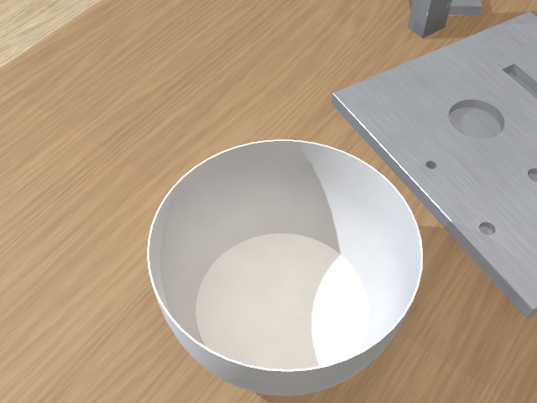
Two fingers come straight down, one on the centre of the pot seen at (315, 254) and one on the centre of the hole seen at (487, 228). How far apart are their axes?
0.146 m
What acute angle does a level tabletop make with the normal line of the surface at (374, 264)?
24 degrees
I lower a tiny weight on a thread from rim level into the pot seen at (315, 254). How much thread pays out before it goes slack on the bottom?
0.072 m
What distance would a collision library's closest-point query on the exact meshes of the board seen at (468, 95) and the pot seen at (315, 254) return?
0.063 m
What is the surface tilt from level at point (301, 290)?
0 degrees
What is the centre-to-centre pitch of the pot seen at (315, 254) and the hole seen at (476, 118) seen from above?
0.214 m
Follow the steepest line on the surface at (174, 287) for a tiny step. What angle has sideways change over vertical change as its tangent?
20 degrees
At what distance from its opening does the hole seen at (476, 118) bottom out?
0.008 m
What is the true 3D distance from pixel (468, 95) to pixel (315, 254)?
0.191 m
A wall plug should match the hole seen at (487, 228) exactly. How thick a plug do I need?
0.011 m
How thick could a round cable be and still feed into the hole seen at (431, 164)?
0.008 m
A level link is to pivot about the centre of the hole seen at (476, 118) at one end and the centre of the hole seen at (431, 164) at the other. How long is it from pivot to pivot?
0.062 m
